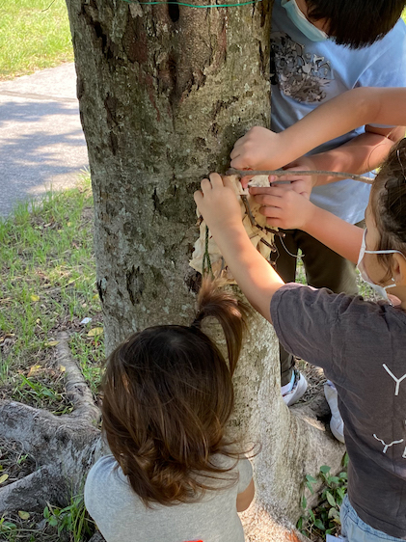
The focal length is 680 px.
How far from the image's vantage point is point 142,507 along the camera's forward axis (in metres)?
1.38

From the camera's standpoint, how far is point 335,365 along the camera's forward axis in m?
1.26

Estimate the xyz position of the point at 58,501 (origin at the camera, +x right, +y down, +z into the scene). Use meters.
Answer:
(-0.50, 0.80, 2.36)

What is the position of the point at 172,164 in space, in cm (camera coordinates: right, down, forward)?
(-7, -24, 161)

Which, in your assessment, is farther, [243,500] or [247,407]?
[247,407]

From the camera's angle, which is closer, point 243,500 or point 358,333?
point 358,333

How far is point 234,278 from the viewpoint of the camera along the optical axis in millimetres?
1513

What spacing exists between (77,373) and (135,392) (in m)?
1.68

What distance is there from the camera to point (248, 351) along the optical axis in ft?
5.91

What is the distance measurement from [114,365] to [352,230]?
619 millimetres

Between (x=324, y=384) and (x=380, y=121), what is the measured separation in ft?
4.33

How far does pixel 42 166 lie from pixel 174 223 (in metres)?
3.90

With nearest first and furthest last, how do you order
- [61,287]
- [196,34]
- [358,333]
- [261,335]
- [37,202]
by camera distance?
1. [358,333]
2. [196,34]
3. [261,335]
4. [61,287]
5. [37,202]

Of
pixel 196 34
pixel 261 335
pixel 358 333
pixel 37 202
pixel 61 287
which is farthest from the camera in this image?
pixel 37 202

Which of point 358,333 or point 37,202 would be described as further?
point 37,202

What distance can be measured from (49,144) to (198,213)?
173 inches

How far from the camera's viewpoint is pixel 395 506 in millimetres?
1345

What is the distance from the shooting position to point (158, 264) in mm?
1727

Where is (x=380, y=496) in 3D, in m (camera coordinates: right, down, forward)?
(0.37, 0.47, 1.36)

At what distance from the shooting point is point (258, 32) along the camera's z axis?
164cm

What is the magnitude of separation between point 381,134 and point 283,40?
0.42 m

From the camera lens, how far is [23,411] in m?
2.65

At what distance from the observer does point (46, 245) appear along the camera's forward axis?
4067mm
